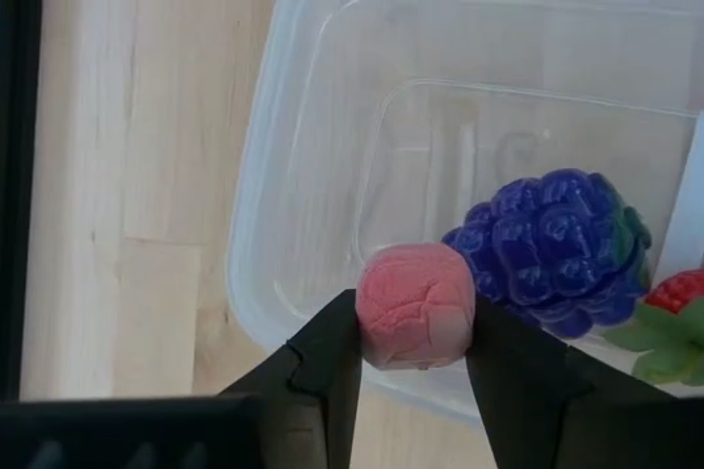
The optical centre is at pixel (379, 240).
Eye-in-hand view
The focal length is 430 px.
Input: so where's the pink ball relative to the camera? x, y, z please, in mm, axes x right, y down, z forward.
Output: [8, 12, 89]
